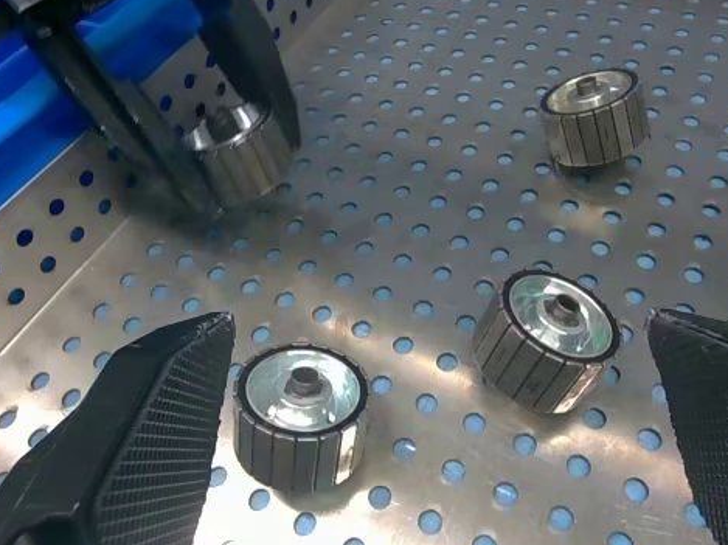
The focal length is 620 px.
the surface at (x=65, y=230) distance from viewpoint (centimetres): 24
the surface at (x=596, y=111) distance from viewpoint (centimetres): 24
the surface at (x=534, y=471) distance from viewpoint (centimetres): 19
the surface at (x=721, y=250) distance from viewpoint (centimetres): 23
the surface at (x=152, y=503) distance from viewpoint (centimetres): 7
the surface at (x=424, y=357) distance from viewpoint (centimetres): 22
